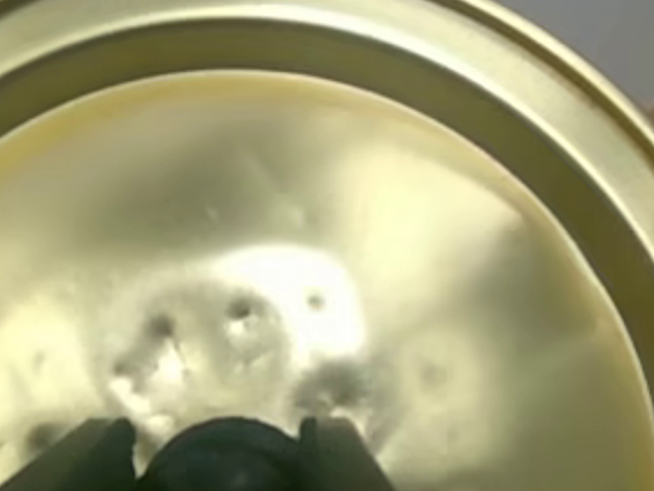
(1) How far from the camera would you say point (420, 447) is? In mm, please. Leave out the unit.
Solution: 144
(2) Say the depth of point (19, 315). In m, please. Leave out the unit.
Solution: 0.145
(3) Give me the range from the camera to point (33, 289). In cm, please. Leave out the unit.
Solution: 14.6
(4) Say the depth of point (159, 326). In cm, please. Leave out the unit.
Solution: 14.5
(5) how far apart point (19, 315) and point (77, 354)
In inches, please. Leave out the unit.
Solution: 0.5
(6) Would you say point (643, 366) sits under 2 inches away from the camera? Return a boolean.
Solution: False
